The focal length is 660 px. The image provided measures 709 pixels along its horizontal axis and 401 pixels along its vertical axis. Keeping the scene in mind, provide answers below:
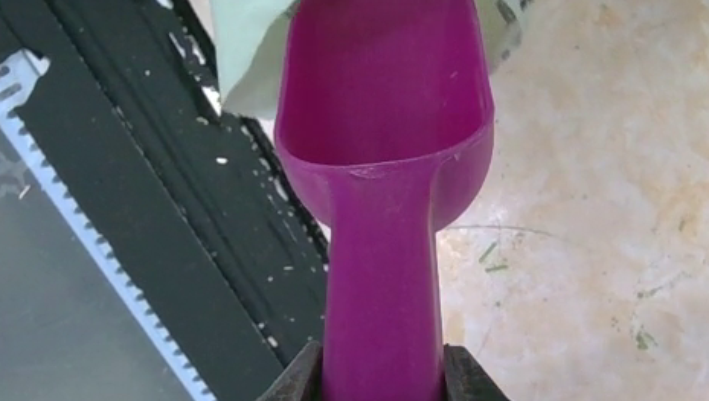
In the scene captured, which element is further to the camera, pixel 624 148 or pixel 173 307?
pixel 173 307

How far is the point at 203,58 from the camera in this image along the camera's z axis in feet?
1.312

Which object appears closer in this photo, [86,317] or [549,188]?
[549,188]

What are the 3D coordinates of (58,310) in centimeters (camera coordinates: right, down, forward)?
(-19.0, 7.2, 43.7)

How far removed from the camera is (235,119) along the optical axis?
406 millimetres

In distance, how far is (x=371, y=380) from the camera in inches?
4.69

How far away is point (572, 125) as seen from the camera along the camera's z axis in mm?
396

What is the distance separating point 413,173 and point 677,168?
30.8cm

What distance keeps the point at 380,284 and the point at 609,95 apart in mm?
306

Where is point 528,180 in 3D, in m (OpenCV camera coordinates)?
(0.108, -0.012, 0.405)

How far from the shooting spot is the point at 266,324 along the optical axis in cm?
43.1

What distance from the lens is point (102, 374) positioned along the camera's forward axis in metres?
0.447

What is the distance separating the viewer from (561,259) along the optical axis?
41.5 cm

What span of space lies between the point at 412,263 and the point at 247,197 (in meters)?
0.290

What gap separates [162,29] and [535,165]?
23.3cm

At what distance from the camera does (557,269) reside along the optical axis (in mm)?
417

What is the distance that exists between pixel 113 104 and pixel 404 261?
31.6 centimetres

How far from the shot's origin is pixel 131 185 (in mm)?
414

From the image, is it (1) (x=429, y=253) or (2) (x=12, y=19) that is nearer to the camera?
(1) (x=429, y=253)

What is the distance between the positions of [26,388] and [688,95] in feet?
1.528

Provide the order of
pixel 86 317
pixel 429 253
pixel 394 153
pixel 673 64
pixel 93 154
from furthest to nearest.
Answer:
1. pixel 86 317
2. pixel 93 154
3. pixel 673 64
4. pixel 394 153
5. pixel 429 253

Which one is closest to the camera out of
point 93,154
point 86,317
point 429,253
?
point 429,253

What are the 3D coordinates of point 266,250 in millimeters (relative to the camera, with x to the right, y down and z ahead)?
(-55, 33, 422)
